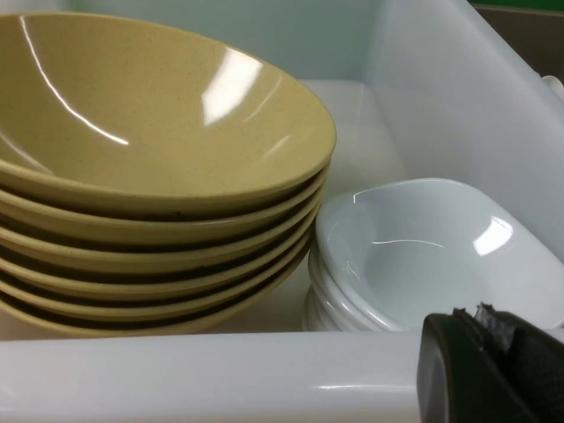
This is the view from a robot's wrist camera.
### Out of the spot at (x=402, y=79) and the yellow bowls located at (x=118, y=136), which is closer in?
the yellow bowls located at (x=118, y=136)

### Out of the spot at (x=215, y=204) and the spot at (x=430, y=114), which is closer in?
the spot at (x=215, y=204)

### Out of the spot at (x=154, y=204) and the spot at (x=36, y=309), which is closer in?
the spot at (x=154, y=204)

### Out of the spot at (x=462, y=163) and the spot at (x=78, y=35), which is closer in?
the spot at (x=78, y=35)

### what is distance between the yellow bowls located at (x=118, y=136) and the spot at (x=154, y=204)
Give it in m.
0.179 meters

### How far off is the spot at (x=402, y=79) from the spot at (x=462, y=163) in m?
0.154 meters

